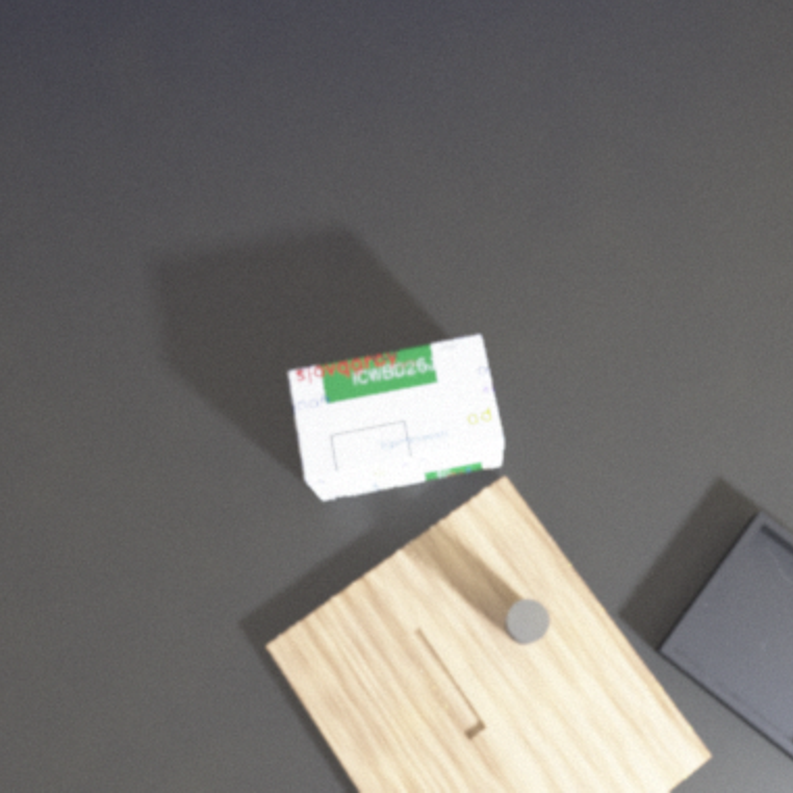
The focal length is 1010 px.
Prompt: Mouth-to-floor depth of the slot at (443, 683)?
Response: 3 mm.

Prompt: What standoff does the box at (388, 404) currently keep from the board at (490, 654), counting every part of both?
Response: 8 mm.

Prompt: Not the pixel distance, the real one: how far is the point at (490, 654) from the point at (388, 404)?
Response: 130 mm.

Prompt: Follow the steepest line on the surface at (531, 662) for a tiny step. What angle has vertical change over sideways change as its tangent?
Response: 0°.

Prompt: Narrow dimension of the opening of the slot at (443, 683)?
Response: 11 mm.

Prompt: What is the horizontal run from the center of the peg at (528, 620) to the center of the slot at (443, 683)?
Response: 48 mm.

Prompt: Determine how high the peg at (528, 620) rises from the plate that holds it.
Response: 43 mm.

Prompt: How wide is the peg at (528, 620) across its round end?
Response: 19 mm.

